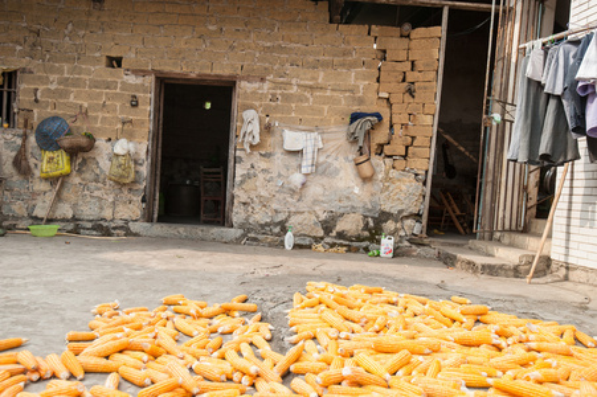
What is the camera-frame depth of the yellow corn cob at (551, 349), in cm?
288.1
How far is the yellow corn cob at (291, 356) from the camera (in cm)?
257.2
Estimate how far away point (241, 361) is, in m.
2.467
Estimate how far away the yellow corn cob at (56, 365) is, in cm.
235.0
